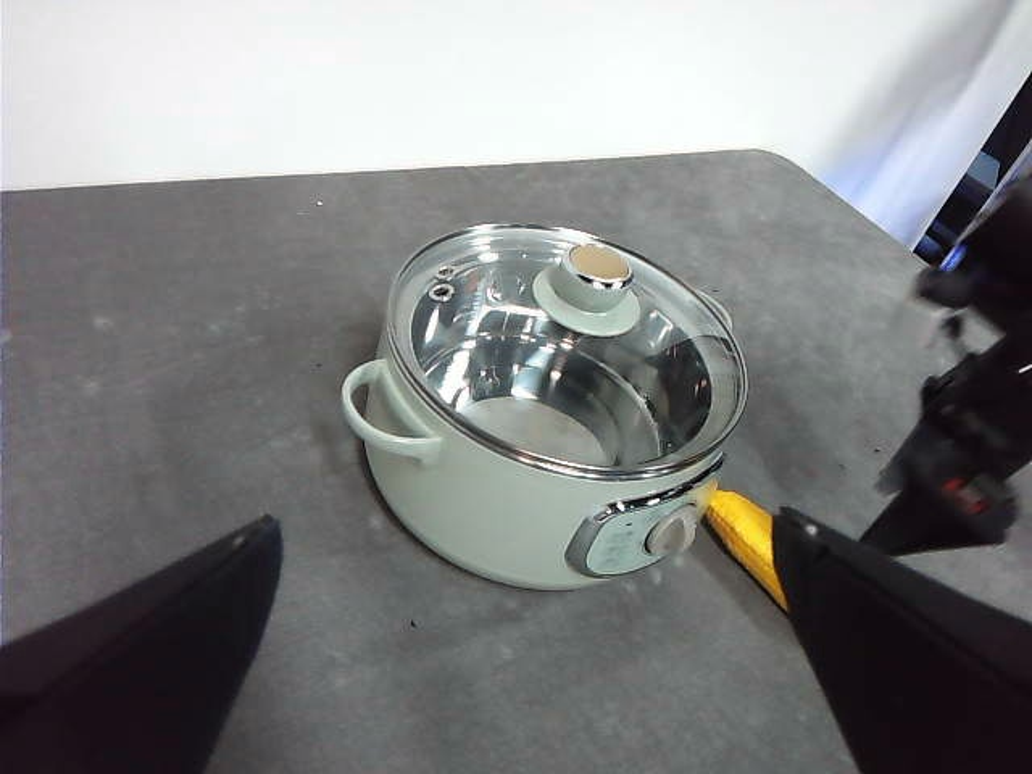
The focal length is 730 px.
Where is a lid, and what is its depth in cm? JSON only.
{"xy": [542, 337], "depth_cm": 55.7}
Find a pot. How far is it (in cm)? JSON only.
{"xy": [557, 386], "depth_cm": 58.7}
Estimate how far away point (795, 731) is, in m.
0.465
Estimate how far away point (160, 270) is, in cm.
63.4
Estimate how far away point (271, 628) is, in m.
0.435
